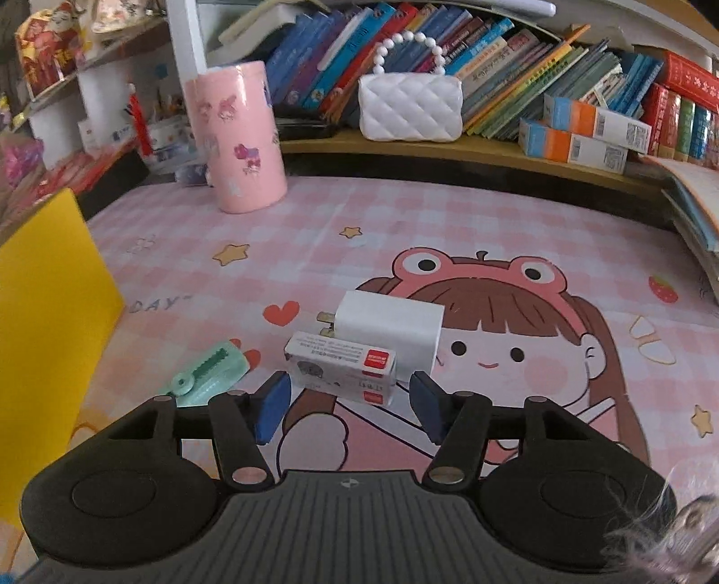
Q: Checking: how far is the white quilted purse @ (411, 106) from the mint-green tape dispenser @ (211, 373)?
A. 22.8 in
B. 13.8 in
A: B
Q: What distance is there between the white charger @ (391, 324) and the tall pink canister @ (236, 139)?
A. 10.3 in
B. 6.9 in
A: A
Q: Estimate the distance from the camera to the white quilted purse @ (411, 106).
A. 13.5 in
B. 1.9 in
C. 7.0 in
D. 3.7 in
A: A
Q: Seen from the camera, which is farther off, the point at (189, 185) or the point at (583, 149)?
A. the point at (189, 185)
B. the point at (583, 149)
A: A
